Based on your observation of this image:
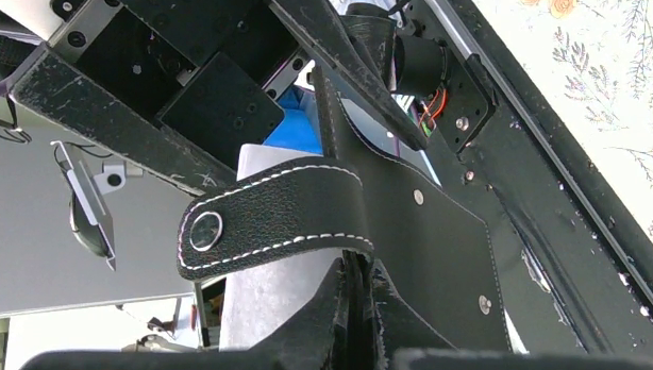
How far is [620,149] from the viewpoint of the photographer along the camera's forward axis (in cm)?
32.7

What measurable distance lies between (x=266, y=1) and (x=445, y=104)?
36.0 cm

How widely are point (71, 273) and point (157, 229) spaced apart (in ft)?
1.385

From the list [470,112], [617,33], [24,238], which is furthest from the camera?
[24,238]

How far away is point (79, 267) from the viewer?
2211 millimetres

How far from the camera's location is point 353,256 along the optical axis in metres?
0.133

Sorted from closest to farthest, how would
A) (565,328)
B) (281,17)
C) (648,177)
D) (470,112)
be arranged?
(281,17) < (648,177) < (565,328) < (470,112)

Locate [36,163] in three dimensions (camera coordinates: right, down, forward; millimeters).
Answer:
(-1435, -105, 2389)

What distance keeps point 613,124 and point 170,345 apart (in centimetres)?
307.8

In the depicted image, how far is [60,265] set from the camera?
2195 mm

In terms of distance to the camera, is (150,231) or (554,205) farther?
(150,231)

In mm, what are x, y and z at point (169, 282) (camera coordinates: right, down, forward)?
(-761, 478, 2282)

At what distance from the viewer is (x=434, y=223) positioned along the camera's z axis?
18.5 cm

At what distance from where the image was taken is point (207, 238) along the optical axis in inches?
4.26

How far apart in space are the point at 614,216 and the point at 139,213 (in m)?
2.357

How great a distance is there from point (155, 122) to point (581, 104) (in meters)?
0.323

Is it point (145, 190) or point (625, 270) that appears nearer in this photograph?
point (625, 270)

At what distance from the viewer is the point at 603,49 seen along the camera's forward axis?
0.340 m

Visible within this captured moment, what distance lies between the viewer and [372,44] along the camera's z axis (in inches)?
16.80

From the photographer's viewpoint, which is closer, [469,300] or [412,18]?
[469,300]

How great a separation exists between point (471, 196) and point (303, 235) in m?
0.399

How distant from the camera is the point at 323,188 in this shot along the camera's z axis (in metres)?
0.106

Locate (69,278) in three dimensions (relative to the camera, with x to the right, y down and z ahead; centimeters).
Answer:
(-118.1, 43.2, 218.3)
